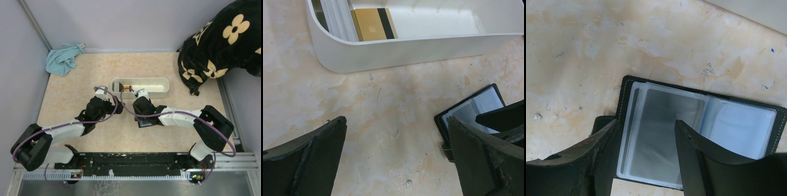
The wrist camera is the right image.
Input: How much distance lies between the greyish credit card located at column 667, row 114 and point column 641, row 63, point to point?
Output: Roughly 5.3 cm
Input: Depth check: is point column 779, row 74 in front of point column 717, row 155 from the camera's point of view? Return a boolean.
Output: False
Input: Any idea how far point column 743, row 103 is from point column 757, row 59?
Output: Roughly 4.4 cm
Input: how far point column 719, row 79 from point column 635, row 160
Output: Roughly 11.0 cm
